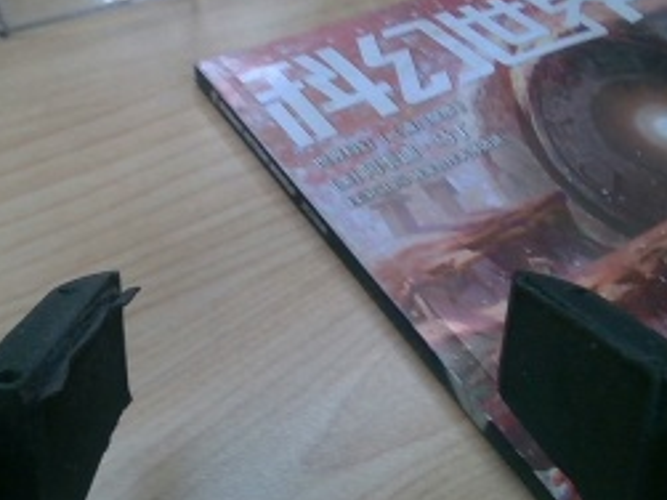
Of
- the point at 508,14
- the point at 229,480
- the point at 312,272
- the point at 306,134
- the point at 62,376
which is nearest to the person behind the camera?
the point at 62,376

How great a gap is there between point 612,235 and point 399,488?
0.321 feet

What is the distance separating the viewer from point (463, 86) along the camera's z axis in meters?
0.21

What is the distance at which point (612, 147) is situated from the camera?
0.20 metres

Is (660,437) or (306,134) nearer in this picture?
(660,437)

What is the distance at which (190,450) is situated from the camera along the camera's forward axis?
0.413ft

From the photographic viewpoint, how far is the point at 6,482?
0.06 m

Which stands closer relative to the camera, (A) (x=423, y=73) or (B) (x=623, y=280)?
(B) (x=623, y=280)

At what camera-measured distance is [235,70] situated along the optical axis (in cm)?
19.9

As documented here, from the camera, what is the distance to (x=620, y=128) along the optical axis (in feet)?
0.67

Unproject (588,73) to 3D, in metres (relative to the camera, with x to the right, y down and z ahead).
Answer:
(0.090, -0.063, 0.223)

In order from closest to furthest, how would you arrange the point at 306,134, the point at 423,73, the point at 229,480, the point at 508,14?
the point at 229,480 → the point at 306,134 → the point at 423,73 → the point at 508,14

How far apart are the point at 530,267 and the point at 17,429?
13.9cm

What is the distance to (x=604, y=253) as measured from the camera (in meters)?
0.17

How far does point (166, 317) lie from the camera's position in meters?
0.14

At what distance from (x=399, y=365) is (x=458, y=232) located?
0.143 ft

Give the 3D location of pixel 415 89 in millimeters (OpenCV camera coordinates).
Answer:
(27, -55, 205)

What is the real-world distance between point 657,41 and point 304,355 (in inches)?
7.60

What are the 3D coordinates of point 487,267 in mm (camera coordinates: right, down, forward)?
(41, 5, 163)

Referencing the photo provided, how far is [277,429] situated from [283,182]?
0.249 feet

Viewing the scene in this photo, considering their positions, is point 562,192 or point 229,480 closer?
point 229,480

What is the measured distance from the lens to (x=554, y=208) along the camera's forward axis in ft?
0.59

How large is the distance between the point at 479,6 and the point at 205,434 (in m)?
0.20
